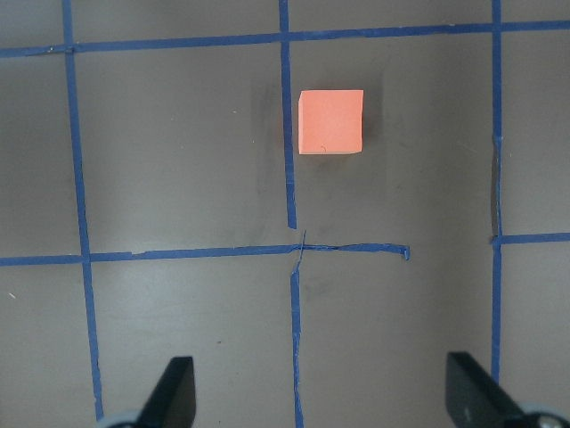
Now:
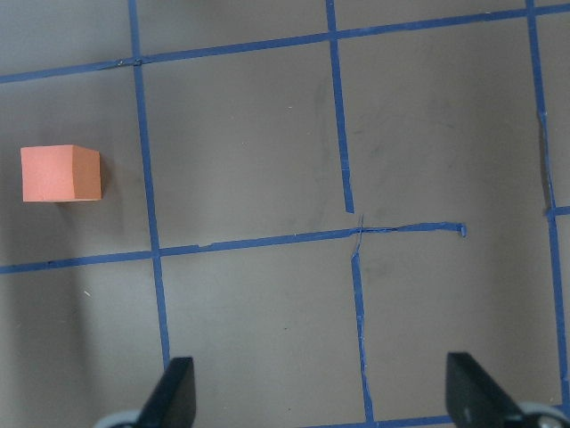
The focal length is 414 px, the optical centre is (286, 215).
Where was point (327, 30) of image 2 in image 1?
[278, 31]
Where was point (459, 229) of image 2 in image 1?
[402, 252]
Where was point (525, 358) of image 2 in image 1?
hidden
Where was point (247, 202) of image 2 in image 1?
[184, 211]
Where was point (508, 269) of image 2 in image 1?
[449, 295]
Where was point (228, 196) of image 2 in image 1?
[164, 203]
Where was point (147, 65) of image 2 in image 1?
[80, 54]
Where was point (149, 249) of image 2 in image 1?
[78, 253]
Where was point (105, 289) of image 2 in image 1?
[31, 292]
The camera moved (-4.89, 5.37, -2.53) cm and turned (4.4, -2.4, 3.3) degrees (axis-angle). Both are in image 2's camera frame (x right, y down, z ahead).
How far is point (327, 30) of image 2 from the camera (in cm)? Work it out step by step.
Match in image 1: (278, 31)
Lens distortion: small
Corrected for the turn = (278, 31) rotated by (-4.4, 2.4, -3.3) degrees = (286, 68)
Shift in x = 286 - 327 = -41 px
Pixels from centre = 286 - 286 = 0 px
Depth = (focal length * move right - pixels from centre * move ahead) / shift = (414 * (-4.89) - 0 * (-2.53)) / (-41) = (-2024.46 - 0) / (-41) = -2024.46 / (-41) = 49.4 cm
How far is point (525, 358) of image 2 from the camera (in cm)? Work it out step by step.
Match in image 1: hidden, so can't triangulate
Depth by eye ~ 49.8 cm
